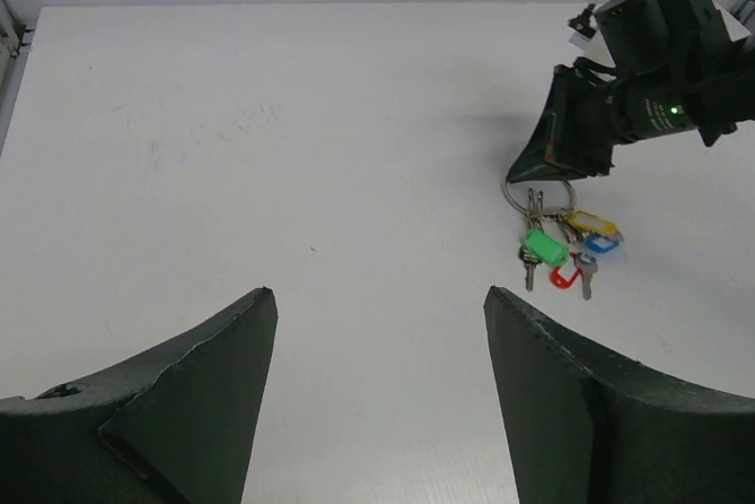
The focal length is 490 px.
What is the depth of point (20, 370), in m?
0.376
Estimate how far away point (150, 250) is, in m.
0.450
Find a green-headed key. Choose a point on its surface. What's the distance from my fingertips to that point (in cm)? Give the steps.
Where the fingertips would meet: pixel (383, 298), depth ≈ 14.9 cm
Green-headed key: pixel (544, 246), depth ≈ 49.4 cm
Forward = object depth - fingertip depth = 49.4 - 14.9 = 34.5 cm
Right of the fingertips ≈ 15.9 cm
Down from the fingertips ≈ -0.9 cm
Distance = sqrt(forward^2 + right^2 + down^2) = sqrt(34.5^2 + 15.9^2 + (-0.9)^2) = 38.0 cm
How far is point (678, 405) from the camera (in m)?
0.061
